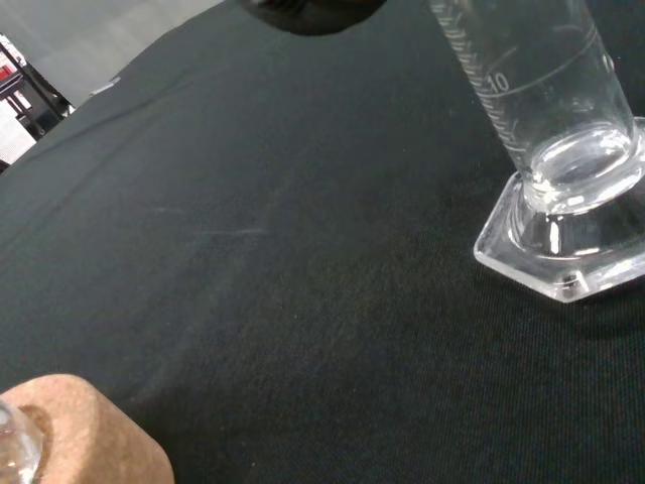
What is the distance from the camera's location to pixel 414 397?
0.139 m

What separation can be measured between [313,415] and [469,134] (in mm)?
118

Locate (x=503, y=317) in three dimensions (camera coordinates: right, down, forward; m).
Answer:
(0.041, 0.017, 0.144)

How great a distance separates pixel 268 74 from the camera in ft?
1.387

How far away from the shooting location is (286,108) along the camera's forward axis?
1.136ft

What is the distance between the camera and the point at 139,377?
8.07 inches

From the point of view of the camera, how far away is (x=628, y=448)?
4.19 inches

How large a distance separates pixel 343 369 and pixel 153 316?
0.103m

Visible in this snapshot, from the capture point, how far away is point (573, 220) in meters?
0.147

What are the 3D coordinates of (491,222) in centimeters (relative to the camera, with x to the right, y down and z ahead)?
(4.6, -0.6, 17.1)

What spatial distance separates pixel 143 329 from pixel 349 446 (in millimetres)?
118

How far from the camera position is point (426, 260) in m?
0.174

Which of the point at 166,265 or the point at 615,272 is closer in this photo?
the point at 615,272

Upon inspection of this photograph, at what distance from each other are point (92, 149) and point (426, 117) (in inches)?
14.44

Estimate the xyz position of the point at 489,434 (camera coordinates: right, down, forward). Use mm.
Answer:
(32, 38, 122)

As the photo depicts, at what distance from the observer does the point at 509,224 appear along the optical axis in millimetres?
164

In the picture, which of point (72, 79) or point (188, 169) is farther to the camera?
point (72, 79)

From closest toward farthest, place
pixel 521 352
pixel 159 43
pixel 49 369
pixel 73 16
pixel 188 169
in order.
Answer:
pixel 521 352
pixel 49 369
pixel 188 169
pixel 159 43
pixel 73 16

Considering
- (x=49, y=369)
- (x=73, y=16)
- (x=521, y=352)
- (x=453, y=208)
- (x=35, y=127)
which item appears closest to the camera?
(x=521, y=352)

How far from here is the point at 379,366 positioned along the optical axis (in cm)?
15.2

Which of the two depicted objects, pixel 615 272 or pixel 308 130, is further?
pixel 308 130

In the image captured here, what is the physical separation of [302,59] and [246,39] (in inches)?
6.60

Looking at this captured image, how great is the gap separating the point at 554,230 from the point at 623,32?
0.110 m
